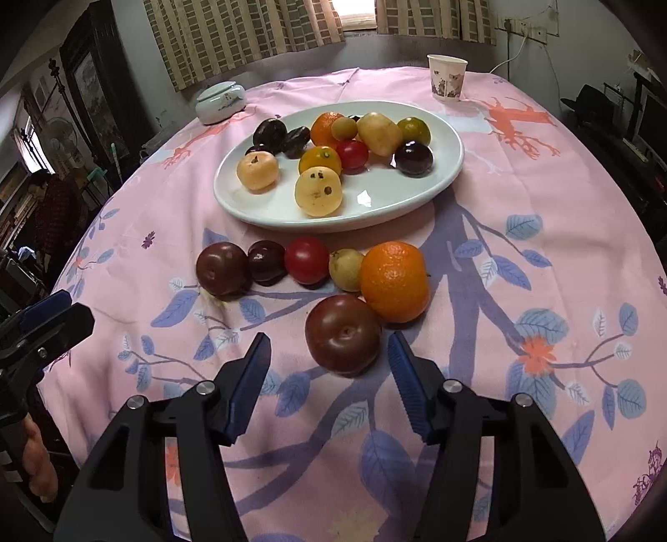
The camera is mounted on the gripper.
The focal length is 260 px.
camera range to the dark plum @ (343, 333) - 5 inches
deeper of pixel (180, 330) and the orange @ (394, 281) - Pixel (180, 330)
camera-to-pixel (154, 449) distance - 2 inches
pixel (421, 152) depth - 8 inches
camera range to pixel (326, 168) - 7 inches
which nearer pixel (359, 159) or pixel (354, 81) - Pixel (359, 159)
